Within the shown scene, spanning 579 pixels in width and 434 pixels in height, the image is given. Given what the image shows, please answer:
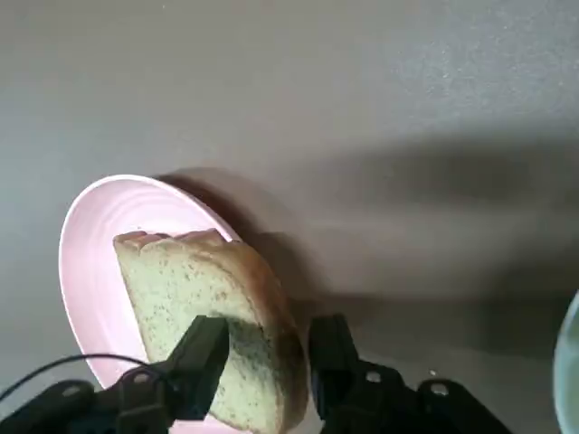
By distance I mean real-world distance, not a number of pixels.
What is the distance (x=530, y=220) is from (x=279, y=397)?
129 mm

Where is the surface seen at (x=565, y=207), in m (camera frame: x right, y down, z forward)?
(0.104, -0.005, 0.132)

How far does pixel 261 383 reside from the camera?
0.521 feet

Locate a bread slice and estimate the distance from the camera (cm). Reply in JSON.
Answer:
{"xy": [204, 306], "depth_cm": 17.6}

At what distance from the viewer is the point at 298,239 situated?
7.54 inches

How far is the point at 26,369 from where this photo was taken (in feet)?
1.344

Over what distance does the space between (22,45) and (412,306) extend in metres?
0.334

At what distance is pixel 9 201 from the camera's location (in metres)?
0.334

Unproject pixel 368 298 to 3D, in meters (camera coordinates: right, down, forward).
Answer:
(0.039, 0.040, 0.180)

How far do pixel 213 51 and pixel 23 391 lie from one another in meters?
0.484

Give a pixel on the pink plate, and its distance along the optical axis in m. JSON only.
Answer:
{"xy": [86, 272], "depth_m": 0.264}

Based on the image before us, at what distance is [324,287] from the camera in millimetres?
191

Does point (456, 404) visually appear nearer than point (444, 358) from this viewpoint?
Yes

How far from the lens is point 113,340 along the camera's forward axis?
27.7 cm

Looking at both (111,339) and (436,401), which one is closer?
(436,401)

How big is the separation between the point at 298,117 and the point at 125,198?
0.127m

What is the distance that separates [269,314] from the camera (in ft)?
0.494

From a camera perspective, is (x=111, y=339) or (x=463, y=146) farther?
(x=111, y=339)

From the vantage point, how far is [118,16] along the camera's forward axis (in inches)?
8.45
